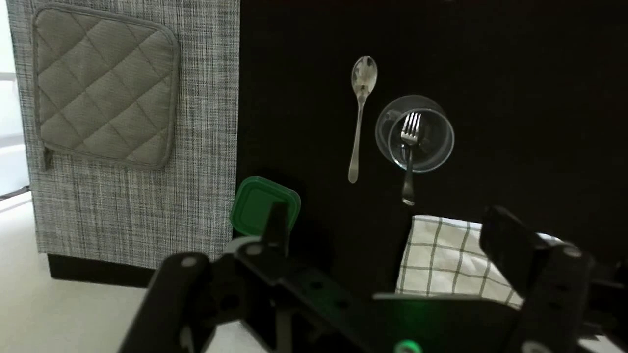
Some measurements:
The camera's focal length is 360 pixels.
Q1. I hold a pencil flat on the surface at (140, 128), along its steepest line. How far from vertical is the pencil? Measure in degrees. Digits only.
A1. 88

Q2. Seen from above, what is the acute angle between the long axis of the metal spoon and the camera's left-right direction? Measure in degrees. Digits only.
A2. 82

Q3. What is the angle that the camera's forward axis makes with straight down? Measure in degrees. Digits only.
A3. 17

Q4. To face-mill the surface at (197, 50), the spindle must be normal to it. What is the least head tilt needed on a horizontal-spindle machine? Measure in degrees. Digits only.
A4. 89

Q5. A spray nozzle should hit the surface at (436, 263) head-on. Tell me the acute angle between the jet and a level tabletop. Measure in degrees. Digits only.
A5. 82

